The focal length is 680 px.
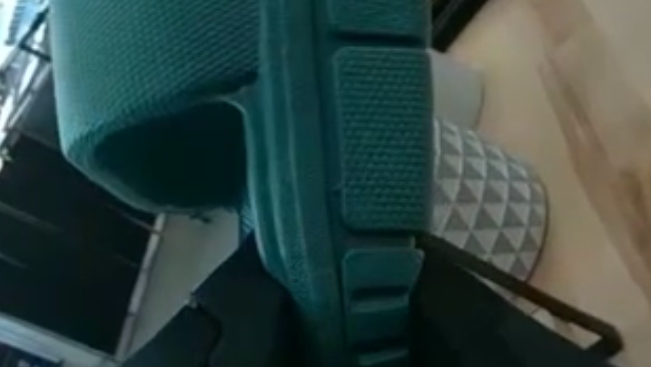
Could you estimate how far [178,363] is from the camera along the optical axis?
6.3 centimetres

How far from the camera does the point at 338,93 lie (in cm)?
8.0

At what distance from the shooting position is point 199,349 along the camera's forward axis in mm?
66

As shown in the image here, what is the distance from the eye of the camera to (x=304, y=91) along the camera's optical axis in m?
0.079

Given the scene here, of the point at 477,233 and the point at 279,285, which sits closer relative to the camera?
the point at 279,285

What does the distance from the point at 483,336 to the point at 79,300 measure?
201.90 inches

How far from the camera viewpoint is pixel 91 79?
0.087m

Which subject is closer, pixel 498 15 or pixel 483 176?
pixel 483 176

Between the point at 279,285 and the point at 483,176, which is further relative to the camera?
the point at 483,176

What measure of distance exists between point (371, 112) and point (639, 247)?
0.338 m

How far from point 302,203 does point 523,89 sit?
0.485 m

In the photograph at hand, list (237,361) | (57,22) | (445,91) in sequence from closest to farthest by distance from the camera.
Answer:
(237,361) < (57,22) < (445,91)

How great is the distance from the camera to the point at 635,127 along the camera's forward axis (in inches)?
16.27

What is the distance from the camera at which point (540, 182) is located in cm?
46.7

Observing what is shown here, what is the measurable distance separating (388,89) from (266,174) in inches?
0.69

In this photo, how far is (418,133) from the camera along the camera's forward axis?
3.25 inches

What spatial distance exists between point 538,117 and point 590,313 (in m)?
0.164

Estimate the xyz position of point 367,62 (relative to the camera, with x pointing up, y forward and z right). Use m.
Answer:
(0.014, 0.081, 0.005)

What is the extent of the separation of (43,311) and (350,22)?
5.134m

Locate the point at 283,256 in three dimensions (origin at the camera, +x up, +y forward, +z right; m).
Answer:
(-0.008, 0.080, -0.005)

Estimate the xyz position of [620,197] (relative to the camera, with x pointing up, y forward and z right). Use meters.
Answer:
(-0.007, 0.401, 0.165)

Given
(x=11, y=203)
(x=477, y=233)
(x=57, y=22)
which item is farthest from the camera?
(x=11, y=203)

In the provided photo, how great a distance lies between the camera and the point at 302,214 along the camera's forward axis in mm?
79
